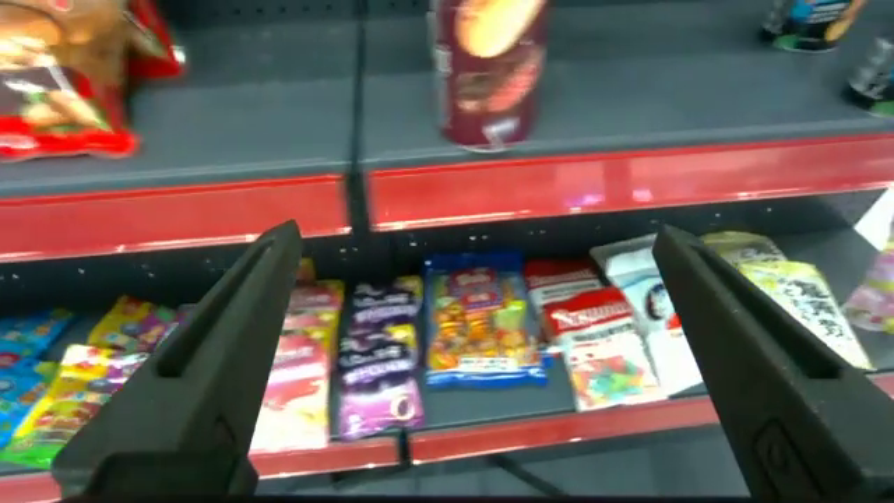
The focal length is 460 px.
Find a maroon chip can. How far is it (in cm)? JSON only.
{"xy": [489, 32], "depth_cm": 25.5}
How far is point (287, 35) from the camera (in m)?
0.489
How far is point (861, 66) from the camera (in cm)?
36.3
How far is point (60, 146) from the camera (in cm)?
31.8
